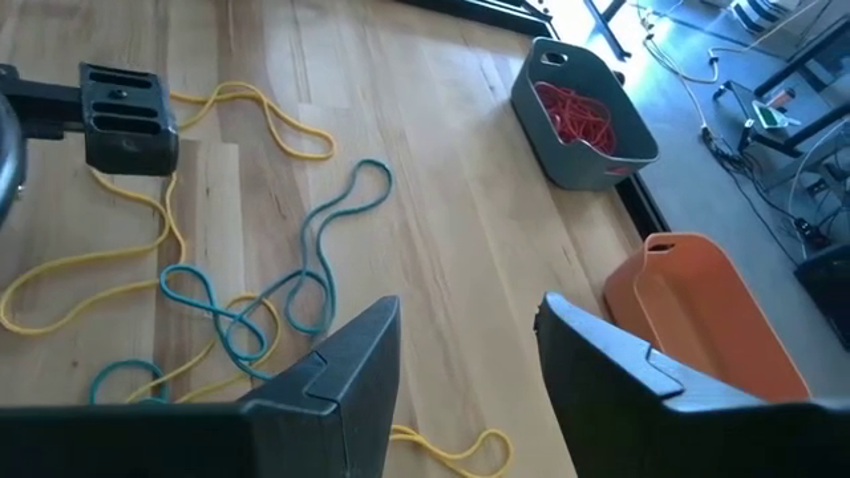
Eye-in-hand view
How far must the arm move sideways so the gripper is aligned with the orange tub @ (680, 300) (millimetres)? right: 210
How far is it, along the gripper's heading, from the fingertips to the orange tub @ (680, 300) (millimetres)? Digits only. 244
